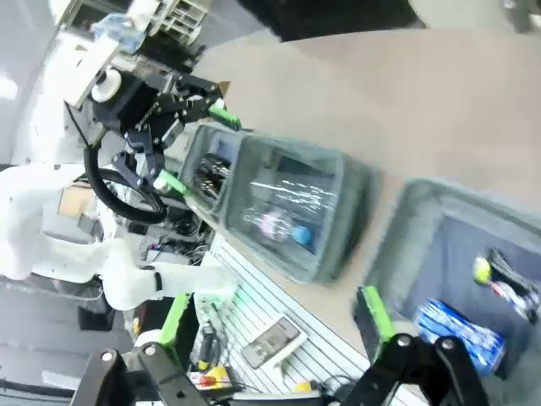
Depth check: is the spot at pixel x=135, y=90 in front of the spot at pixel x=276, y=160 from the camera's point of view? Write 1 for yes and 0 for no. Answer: 1
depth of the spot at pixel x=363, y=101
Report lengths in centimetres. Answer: 56.0 centimetres
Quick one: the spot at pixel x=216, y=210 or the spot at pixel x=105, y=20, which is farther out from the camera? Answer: the spot at pixel x=105, y=20
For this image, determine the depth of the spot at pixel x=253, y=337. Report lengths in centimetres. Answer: 84.1 centimetres
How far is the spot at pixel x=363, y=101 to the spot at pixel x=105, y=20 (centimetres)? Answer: 422.8 centimetres
